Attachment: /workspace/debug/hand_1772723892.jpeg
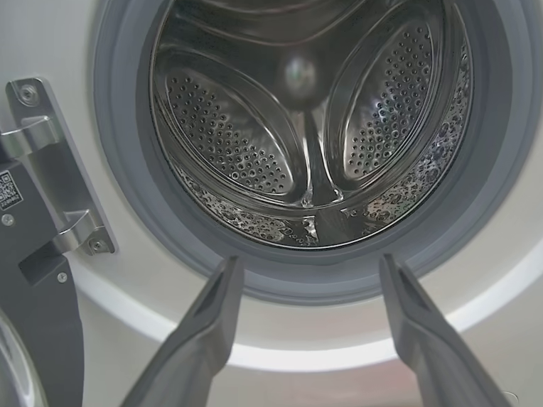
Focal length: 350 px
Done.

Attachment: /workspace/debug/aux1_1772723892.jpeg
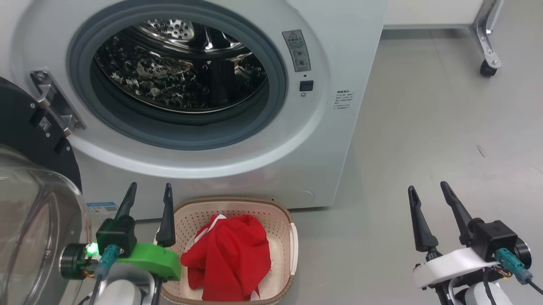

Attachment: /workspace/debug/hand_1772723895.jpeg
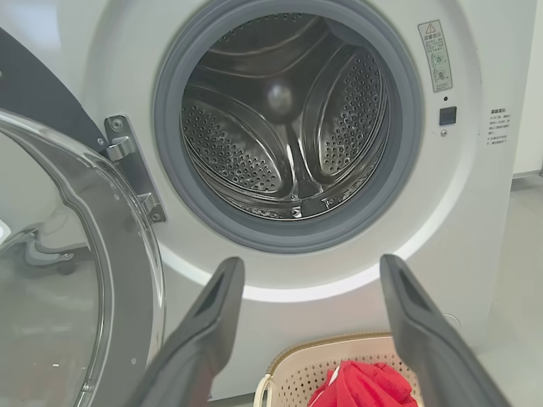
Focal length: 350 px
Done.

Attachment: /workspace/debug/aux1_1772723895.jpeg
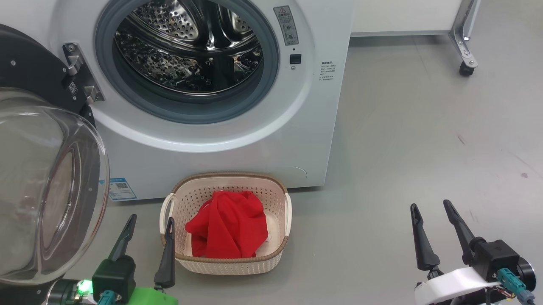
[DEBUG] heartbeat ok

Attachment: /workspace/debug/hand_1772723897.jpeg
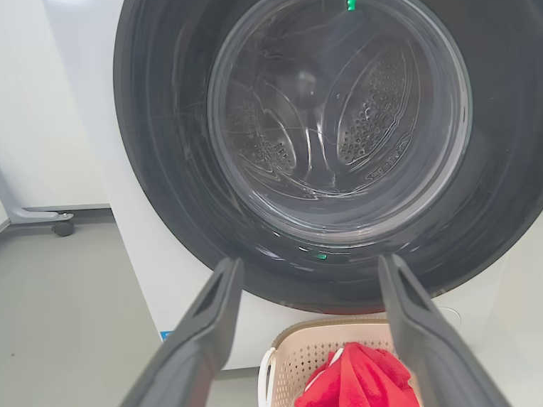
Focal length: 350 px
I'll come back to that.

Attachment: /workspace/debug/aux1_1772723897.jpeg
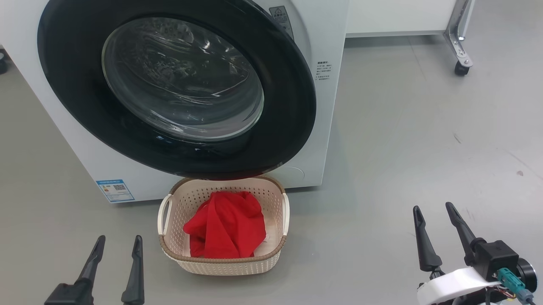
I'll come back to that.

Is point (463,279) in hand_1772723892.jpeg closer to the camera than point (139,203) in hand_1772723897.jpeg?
Yes
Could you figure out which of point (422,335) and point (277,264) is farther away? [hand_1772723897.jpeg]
point (277,264)
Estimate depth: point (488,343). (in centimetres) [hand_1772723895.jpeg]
68.6
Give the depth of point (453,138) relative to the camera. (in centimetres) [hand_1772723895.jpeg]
44.3
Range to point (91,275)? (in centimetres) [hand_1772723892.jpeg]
32.0
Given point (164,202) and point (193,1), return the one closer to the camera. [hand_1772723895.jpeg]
point (193,1)
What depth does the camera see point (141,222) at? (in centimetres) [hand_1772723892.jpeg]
31.2
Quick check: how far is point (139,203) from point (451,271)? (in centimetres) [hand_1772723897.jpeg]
42.1
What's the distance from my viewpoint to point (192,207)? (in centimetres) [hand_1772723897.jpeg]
45.3
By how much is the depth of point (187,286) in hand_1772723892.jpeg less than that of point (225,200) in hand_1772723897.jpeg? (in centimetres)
11.5
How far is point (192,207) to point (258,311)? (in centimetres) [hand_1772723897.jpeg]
22.0
